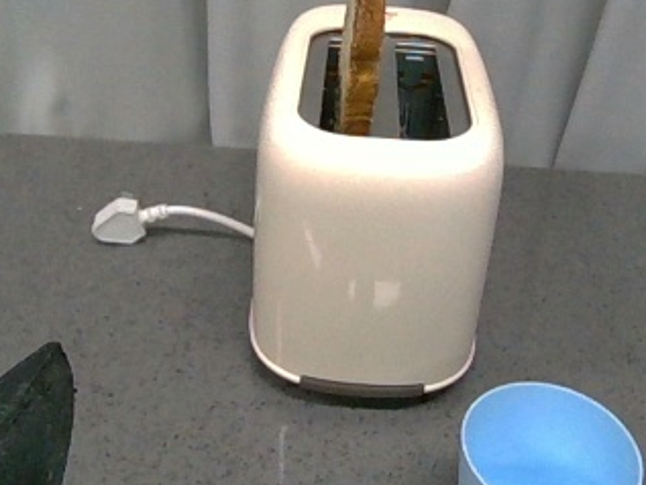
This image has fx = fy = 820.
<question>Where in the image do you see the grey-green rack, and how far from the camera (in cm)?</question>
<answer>This image doesn't seem to have a grey-green rack in it.</answer>
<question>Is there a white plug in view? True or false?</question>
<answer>true</answer>
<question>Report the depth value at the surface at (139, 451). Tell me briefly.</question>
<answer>44.1 centimetres or so.</answer>
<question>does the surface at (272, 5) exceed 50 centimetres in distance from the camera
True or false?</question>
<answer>true</answer>
